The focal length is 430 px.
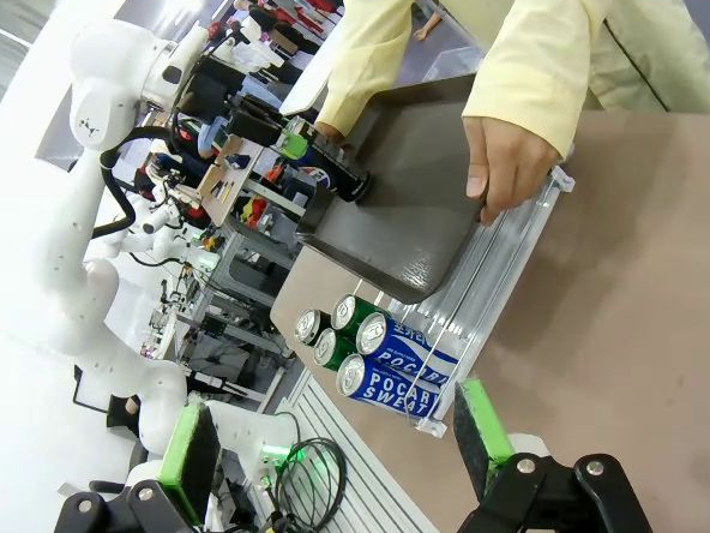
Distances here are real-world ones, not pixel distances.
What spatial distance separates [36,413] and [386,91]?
3717 mm

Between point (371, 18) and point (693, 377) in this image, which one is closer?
point (693, 377)

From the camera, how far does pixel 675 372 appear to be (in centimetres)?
32.3

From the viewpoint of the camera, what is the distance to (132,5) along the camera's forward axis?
3747 millimetres

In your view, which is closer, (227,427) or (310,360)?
(310,360)

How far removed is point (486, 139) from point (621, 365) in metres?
0.262

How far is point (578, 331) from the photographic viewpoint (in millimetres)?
433

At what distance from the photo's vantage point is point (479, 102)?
355 millimetres

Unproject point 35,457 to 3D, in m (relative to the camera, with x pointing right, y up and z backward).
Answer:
(-2.623, -1.527, -2.607)

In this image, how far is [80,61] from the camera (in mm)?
430

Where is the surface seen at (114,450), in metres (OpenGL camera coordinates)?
(-2.036, -1.528, -3.042)

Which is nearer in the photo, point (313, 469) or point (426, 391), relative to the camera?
point (426, 391)

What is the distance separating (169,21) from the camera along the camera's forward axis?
4426 mm

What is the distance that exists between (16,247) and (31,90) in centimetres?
154.8

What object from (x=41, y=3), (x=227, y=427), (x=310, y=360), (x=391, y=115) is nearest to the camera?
(x=391, y=115)

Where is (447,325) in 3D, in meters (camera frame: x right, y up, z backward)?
(0.129, -0.082, -0.592)

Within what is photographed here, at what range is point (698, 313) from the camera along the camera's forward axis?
325 millimetres

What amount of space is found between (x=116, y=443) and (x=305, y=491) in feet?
9.943

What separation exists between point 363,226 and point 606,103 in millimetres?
414

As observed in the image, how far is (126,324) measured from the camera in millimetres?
2706

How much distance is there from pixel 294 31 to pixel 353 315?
524.4 centimetres

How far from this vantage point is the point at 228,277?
2.621 meters

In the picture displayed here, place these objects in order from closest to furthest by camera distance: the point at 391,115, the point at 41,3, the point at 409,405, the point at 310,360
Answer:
the point at 409,405 < the point at 391,115 < the point at 310,360 < the point at 41,3
